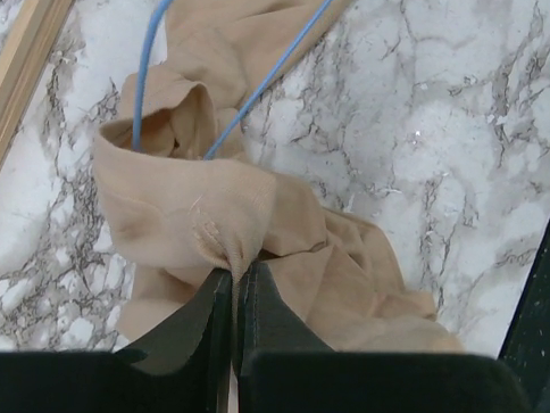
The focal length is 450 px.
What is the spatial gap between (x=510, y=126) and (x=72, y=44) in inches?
16.20

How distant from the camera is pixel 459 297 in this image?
40.5 cm

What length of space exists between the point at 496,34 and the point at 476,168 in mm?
127

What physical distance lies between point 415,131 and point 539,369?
24.3 cm

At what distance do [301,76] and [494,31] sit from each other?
0.609 feet

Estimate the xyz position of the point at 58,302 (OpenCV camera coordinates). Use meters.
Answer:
(-0.195, 0.086, 0.392)

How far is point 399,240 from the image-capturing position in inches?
16.00

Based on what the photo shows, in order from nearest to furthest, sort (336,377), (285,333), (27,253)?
(336,377) < (285,333) < (27,253)

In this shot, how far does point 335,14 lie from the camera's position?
0.412 m

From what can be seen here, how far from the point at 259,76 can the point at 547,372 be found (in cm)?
37.4

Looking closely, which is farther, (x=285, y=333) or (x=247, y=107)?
(x=247, y=107)

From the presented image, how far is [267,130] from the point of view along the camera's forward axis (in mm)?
408

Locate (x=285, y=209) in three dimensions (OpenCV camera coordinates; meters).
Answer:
(0.009, 0.003, 0.375)

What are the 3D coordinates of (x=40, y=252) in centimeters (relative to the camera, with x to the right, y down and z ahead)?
(-21.2, 4.1, 39.4)

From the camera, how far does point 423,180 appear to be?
16.15 inches

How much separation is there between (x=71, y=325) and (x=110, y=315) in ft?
0.122

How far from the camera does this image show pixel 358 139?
41.0 cm

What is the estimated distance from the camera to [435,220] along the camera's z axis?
0.409 metres

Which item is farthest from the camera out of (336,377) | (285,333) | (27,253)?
(27,253)

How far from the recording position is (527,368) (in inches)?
15.90

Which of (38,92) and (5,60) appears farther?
(38,92)

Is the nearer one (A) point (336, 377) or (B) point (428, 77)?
(A) point (336, 377)

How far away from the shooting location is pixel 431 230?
40.8cm
